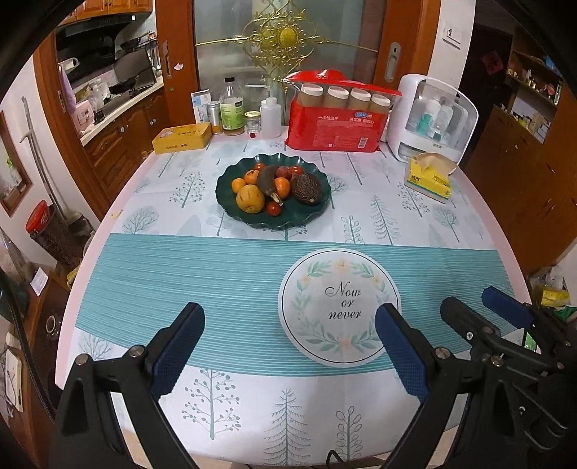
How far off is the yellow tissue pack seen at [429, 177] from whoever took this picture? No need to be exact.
About 0.47 m
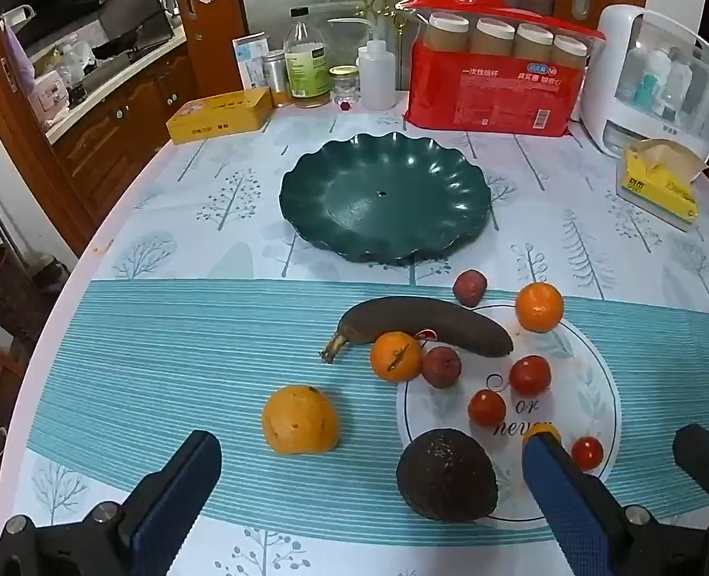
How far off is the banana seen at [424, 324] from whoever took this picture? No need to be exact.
About 0.29 m
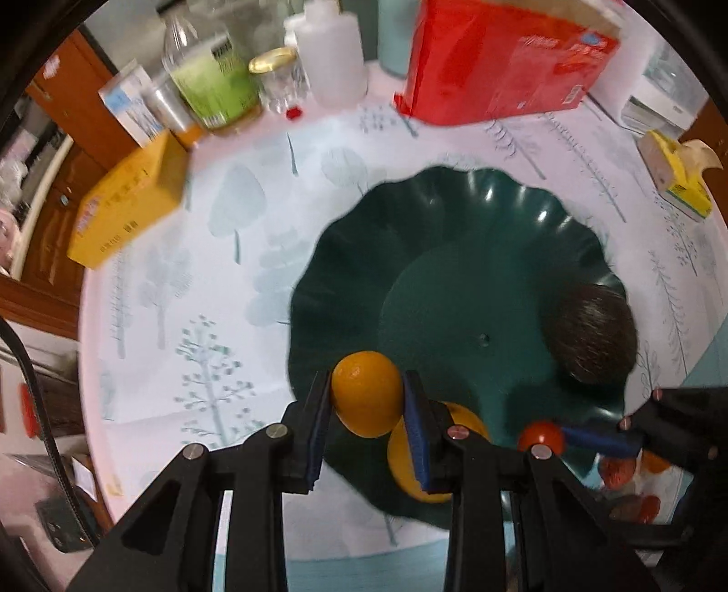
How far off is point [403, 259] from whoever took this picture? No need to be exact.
About 0.18 m
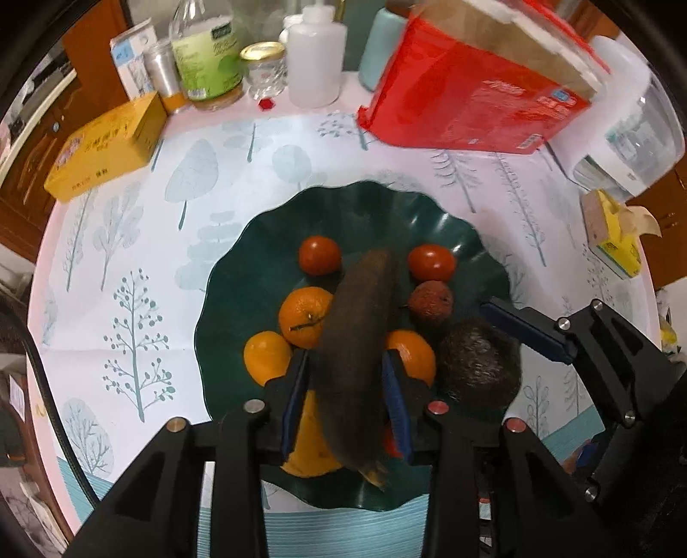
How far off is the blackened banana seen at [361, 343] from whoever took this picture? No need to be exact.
About 0.12 m
